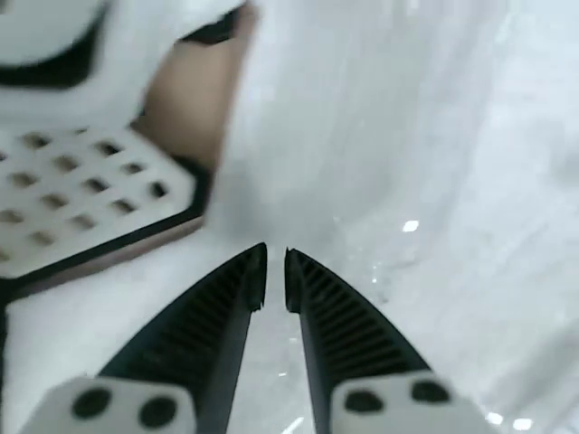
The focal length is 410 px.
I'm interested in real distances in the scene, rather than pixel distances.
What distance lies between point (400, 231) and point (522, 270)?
0.175 feet

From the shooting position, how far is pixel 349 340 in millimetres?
96

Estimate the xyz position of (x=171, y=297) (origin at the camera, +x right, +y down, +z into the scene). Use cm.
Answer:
(-4.2, 2.7, 13.6)

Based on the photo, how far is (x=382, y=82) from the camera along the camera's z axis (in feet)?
0.484

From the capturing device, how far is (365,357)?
0.297ft

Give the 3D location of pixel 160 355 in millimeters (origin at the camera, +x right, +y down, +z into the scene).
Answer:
(-30, 30, 89)

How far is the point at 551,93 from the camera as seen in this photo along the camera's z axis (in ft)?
0.523

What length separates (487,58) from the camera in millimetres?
155

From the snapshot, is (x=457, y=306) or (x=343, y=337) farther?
(x=457, y=306)

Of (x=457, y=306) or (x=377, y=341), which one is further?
(x=457, y=306)

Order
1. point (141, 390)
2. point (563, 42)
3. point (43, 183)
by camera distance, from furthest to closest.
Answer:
point (563, 42), point (43, 183), point (141, 390)

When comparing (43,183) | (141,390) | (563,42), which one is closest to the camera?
(141,390)

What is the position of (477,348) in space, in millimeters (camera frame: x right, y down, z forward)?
(69, 51, 158)

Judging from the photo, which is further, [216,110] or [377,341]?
[216,110]

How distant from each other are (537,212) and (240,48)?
12.9 centimetres

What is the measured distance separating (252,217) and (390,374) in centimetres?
7.3

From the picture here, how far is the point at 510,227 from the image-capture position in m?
0.159

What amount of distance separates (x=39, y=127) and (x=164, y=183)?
0.038 meters

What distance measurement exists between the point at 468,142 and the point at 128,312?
0.443 ft

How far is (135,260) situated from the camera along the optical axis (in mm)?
133

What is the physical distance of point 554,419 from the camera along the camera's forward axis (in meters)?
0.165

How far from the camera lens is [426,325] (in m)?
0.154

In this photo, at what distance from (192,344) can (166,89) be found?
0.270 feet
